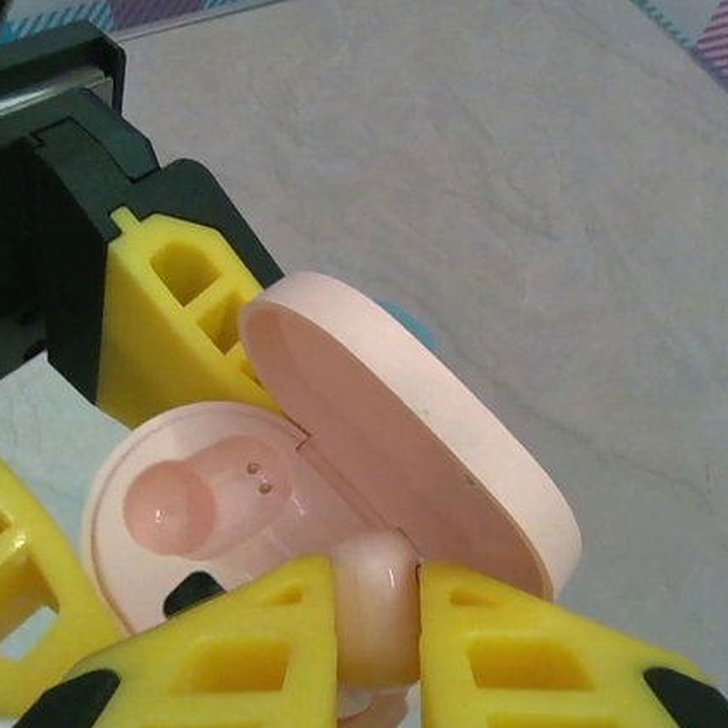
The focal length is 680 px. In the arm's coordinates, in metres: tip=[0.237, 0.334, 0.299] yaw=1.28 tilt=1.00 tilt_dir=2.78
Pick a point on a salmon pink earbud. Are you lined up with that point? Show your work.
Salmon pink earbud: pixel (373, 565)
Where the gripper would land if lowered vertically: (378, 600)
Gap right in the picture ≈ -0.002 m
Gap up in the picture ≈ 0.003 m
Picture right, in the arm's axes = (cos(yaw), sin(yaw)) = (cos(1.28), sin(1.28)) = (0.287, 0.958)
Picture up, in the arm's axes = (-sin(yaw), cos(yaw)) = (-0.958, 0.287)
Move = gap right × picture right + gap up × picture up = -0.002 × (0.287, 0.958) + 0.003 × (-0.958, 0.287) = (-0.003, -0.001) m
New position = tip + move = (0.237, 0.334) + (-0.003, -0.001) = (0.234, 0.333) m
Length of the move = √((-0.003)² + (-0.001)²) = 0.003 m
Lined up (within 0.02 m)? 0.003 < 0.02, so yes
